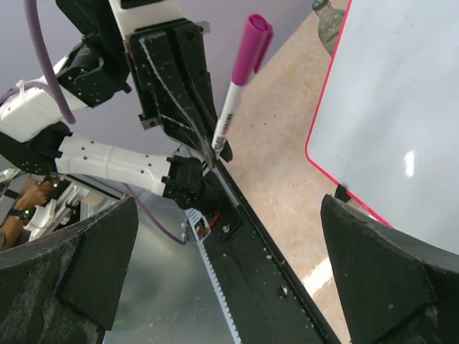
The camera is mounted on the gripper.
**Question:** Horizontal alignment with the whiteboard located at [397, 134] requires moving which way, left or right? Format: JSON
**Answer:** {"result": "right"}

**Question:** From fingertips to the marker, what's the distance, in centimeters? Format: JSON
**Answer:** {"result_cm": 8}

**Question:** How far forward, along the gripper's axis, is the whiteboard from the tips of the jaws, in centimeters? Format: JSON
**Answer:** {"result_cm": 19}

